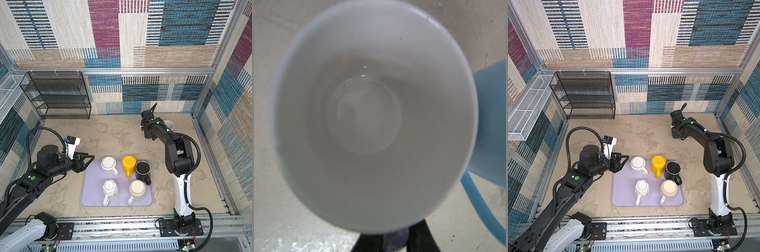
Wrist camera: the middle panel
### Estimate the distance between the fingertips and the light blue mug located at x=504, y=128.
That's about 2.9 inches.

